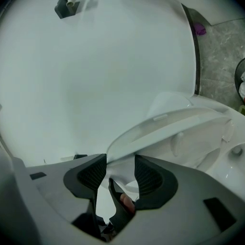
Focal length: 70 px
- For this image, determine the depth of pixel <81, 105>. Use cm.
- around 36.1 centimetres
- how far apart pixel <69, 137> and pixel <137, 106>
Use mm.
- around 491 millimetres
